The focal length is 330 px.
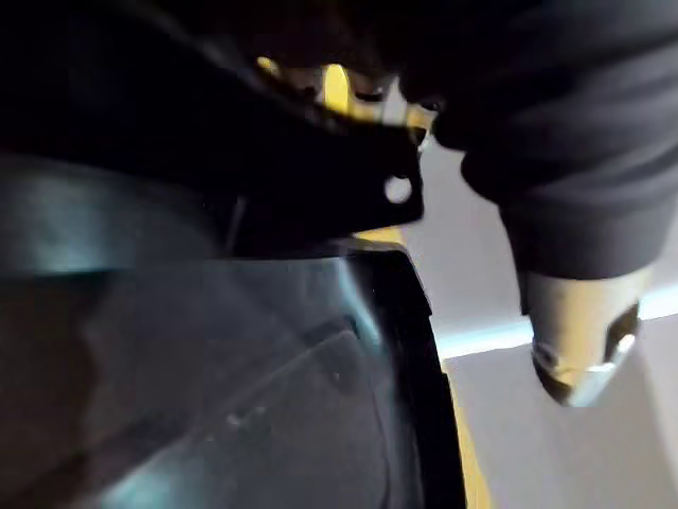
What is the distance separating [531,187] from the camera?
0.246 feet

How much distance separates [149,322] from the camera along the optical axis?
86 millimetres

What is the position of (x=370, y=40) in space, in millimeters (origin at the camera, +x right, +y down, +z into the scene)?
(6, -58, 83)

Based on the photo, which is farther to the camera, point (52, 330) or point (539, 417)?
point (539, 417)

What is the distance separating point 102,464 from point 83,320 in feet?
0.100

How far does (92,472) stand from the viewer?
0.217ft

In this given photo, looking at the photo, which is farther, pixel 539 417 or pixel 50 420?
pixel 539 417

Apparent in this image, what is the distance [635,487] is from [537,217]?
2.529 feet

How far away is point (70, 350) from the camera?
0.069 meters

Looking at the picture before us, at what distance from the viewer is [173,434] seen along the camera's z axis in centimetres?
8.4

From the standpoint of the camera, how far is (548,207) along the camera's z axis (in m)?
0.079

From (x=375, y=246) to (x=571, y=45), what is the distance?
73 mm

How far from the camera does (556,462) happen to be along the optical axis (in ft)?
1.999

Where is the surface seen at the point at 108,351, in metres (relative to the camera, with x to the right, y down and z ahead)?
(-0.054, 0.018, 0.076)

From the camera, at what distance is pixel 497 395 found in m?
0.623

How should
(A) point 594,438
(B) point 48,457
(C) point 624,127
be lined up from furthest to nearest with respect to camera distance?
(A) point 594,438, (C) point 624,127, (B) point 48,457

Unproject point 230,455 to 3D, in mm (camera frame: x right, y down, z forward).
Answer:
(-34, 53, 97)

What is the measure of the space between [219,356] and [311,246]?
45 millimetres

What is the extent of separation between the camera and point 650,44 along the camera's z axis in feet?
0.228

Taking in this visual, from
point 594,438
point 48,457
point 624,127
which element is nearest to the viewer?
point 48,457

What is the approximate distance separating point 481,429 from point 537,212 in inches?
27.00

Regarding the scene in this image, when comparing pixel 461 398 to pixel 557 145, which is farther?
pixel 461 398

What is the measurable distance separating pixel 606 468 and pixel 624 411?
0.376 feet
